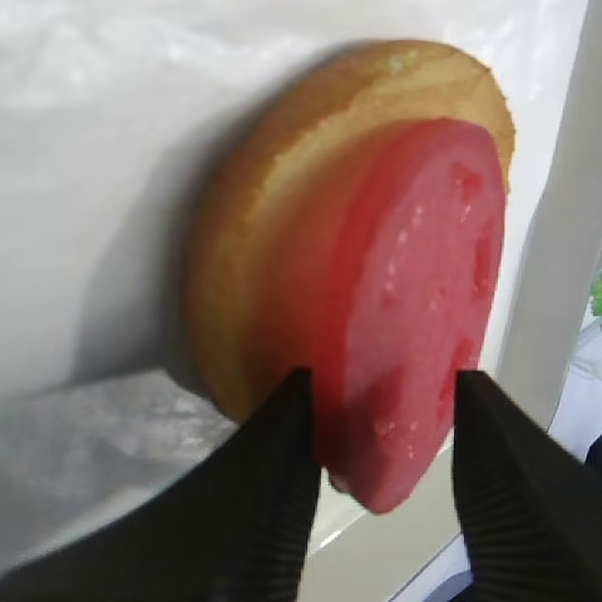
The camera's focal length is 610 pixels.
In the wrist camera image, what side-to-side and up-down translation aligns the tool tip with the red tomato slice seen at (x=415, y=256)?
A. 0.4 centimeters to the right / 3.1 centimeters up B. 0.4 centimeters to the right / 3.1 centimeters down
A.
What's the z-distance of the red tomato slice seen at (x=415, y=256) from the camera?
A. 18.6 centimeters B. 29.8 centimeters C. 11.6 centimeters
C.
